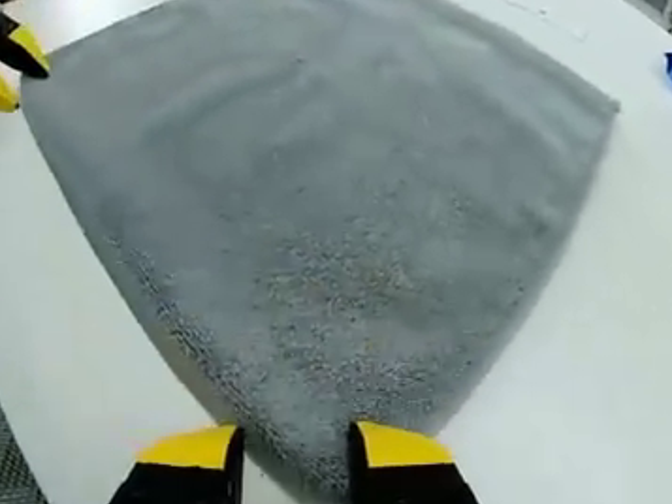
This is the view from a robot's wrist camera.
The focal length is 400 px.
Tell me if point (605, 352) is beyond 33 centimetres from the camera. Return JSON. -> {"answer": false}
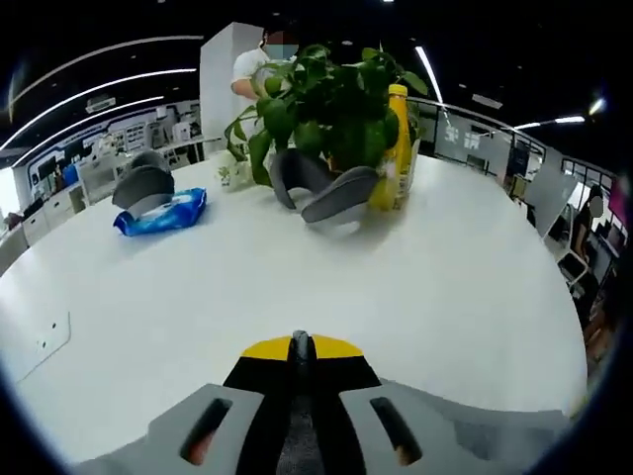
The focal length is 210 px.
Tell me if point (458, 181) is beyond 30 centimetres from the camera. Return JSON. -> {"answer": true}
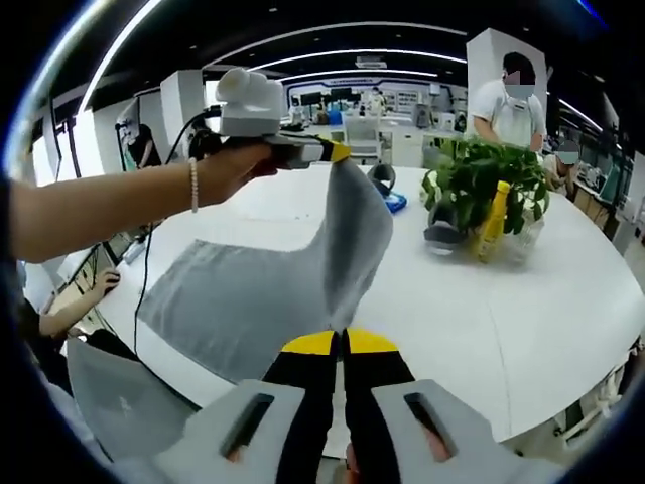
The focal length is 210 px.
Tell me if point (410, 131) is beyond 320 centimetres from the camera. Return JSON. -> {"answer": false}
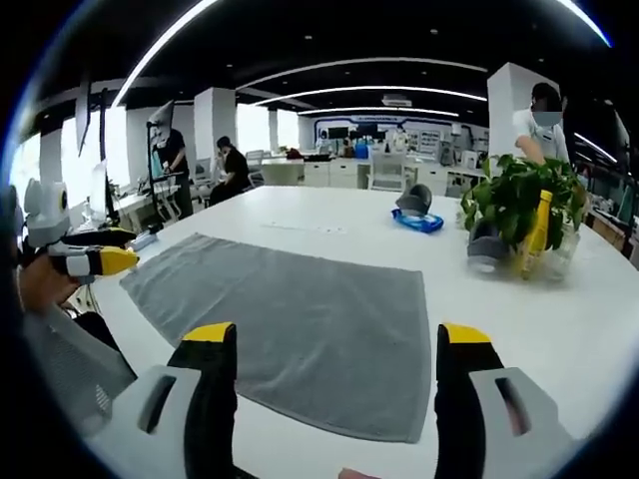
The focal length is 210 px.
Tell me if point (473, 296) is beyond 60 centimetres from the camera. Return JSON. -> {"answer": false}
